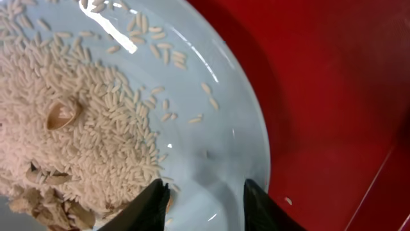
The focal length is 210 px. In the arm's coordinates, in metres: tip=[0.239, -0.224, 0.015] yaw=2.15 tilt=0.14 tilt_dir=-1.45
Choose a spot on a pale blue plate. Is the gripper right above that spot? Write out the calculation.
Pale blue plate: at (211, 128)
Spot straight below the gripper: (207, 167)
Offset right in the image ~ 0.002 m
Offset up in the image ~ 0.023 m
Image right, in the arm's axes = (cos(yaw), sin(yaw)) = (cos(2.15), sin(2.15)) = (-0.547, 0.837)
Image up, in the arm's axes = (-sin(yaw), cos(yaw)) = (-0.837, -0.547)
Move = offset right * image right + offset up * image up = 0.002 * (-0.547, 0.837) + 0.023 * (-0.837, -0.547) = (-0.020, -0.011) m
New position = tip + move = (0.239, -0.224) + (-0.020, -0.011) = (0.219, -0.235) m
Distance to move = sqrt((-0.020)**2 + (-0.011)**2) = 0.023 m
Lined up (within 0.02 m)? 0.023 >= 0.02, so no
